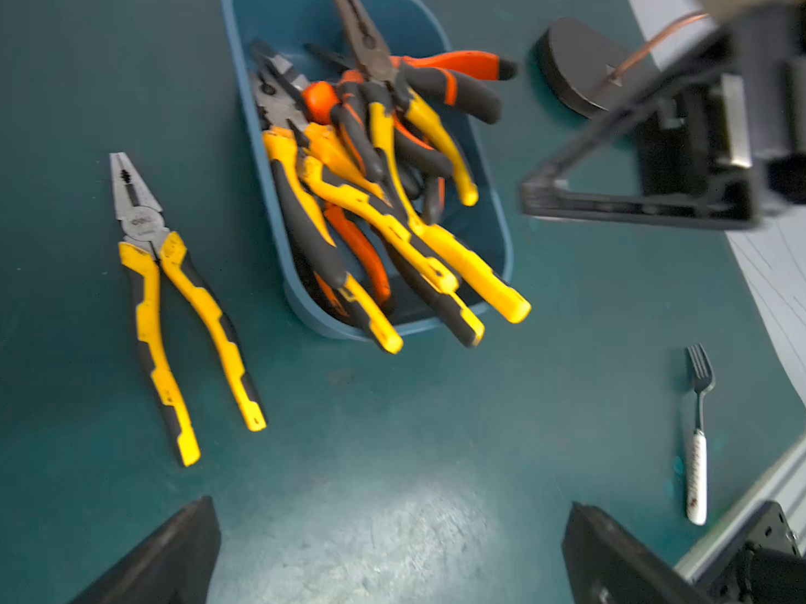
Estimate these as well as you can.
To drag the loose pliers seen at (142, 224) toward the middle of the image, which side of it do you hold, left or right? right
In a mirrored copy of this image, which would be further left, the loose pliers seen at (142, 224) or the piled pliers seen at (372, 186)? the piled pliers
